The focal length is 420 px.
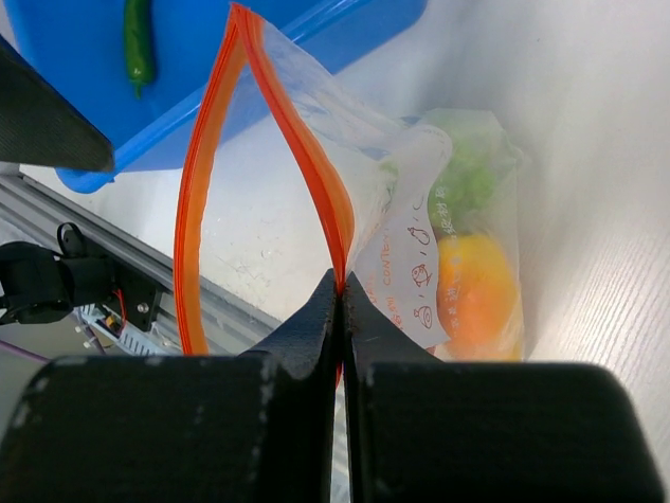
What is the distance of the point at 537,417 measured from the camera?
1.18 inches

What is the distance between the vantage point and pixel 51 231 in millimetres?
570

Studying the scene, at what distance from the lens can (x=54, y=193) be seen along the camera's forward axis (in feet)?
1.896

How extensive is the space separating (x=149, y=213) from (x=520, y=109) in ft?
1.402

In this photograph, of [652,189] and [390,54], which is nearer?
[652,189]

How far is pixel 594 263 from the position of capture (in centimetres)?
30.5

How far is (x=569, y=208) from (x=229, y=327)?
35.7cm

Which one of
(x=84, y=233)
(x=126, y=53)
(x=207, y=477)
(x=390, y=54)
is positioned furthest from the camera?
(x=84, y=233)

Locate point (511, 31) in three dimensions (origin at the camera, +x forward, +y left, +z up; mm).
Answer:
(317, -140, 175)

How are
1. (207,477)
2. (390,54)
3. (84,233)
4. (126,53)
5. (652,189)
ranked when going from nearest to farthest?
(207,477) → (652,189) → (390,54) → (126,53) → (84,233)

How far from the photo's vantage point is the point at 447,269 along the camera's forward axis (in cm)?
29.5

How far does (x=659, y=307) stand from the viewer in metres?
0.291

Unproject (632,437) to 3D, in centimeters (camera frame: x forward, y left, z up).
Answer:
(2.9, -2.1, -1.3)

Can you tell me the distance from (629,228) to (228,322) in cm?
39.0

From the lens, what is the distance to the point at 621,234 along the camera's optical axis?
0.297m

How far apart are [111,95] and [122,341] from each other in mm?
306

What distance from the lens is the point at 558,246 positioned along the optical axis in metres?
0.315

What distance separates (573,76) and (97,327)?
0.596 metres

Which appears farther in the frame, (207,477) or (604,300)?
(604,300)

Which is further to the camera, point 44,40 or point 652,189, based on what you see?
point 44,40

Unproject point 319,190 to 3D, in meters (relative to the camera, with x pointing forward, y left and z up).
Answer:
(0.137, 0.006, 0.021)

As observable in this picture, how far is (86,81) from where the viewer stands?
41.7 centimetres

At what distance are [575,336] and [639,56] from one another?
21.0 centimetres
